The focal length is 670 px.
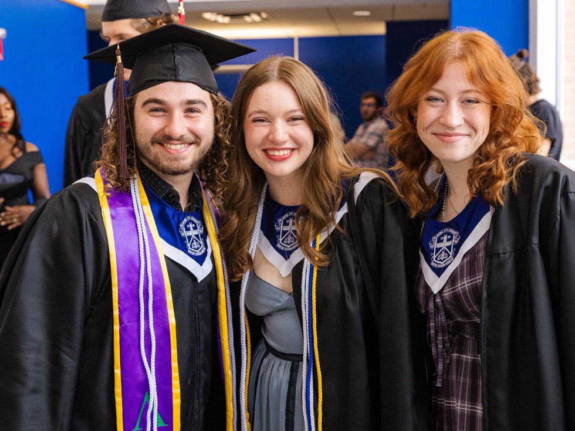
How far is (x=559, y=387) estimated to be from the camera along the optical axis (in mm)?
1527

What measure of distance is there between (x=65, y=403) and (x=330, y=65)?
920 centimetres

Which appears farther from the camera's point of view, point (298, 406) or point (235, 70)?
point (235, 70)

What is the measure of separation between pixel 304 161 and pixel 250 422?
2.52ft

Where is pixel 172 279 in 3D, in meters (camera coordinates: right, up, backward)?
(-0.30, -0.17, -1.79)

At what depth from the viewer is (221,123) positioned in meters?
2.06

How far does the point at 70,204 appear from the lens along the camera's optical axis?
5.63 ft

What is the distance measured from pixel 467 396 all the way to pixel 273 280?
2.01 feet

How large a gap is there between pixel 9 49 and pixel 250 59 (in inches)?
227

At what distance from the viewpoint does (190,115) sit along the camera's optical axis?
6.45 feet

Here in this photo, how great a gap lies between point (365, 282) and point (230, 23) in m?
8.63

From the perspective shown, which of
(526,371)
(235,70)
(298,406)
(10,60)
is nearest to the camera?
(526,371)

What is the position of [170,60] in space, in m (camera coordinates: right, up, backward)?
(-0.34, 0.45, -1.96)

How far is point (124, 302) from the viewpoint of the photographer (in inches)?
67.7

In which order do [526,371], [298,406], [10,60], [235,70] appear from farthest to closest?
[235,70] → [10,60] → [298,406] → [526,371]

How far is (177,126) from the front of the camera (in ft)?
6.21

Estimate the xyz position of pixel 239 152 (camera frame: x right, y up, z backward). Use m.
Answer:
(-0.15, 0.19, -2.07)

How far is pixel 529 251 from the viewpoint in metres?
1.54

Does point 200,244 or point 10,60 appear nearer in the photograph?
point 200,244

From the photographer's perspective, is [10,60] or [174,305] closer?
[174,305]

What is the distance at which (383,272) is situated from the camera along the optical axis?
1.77 meters

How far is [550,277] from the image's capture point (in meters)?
1.55

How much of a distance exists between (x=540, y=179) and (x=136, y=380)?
1.12 m
